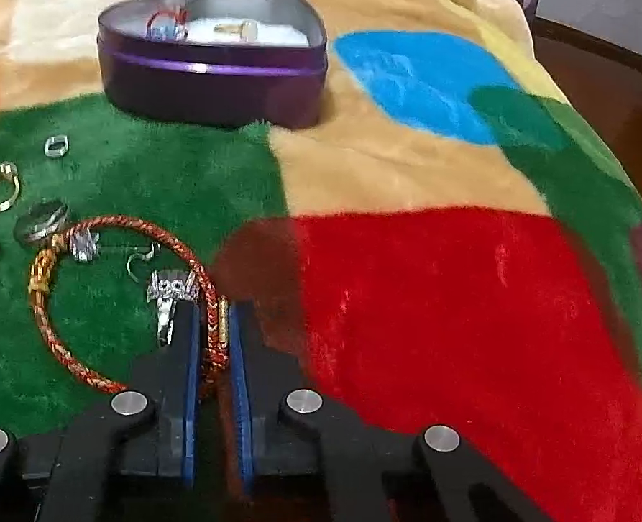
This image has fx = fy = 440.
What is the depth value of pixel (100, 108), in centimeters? 16.4cm.
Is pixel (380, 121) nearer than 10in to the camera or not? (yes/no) Yes
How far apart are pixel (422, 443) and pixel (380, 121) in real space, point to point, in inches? roughly 5.4in
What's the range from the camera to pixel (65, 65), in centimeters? I'd estimate 17.3cm.
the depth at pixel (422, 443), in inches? Somewhere near 3.0in.
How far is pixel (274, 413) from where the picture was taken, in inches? The camera is 3.2in from pixel (274, 413).
